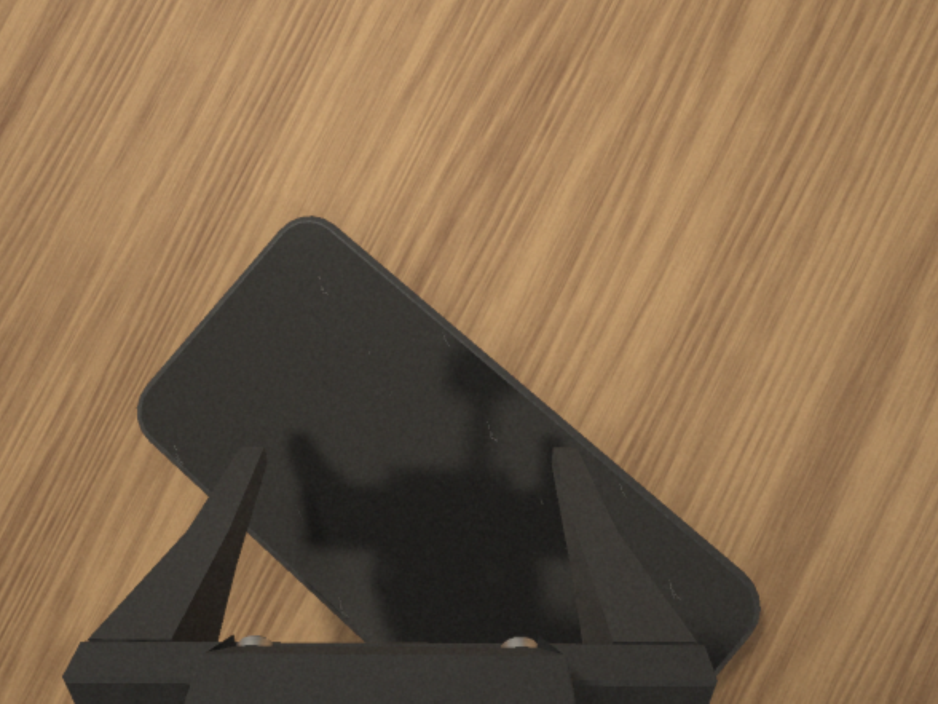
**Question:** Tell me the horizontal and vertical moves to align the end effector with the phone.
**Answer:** 1 millimetre left; 10 millimetres down

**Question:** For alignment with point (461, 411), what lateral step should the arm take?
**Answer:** 12 millimetres right

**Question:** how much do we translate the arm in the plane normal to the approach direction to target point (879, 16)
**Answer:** 116 millimetres right; 80 millimetres up

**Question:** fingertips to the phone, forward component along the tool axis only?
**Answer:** Around 9 millimetres

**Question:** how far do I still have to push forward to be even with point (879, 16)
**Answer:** Around 71 millimetres

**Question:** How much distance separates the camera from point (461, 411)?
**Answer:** Around 153 millimetres

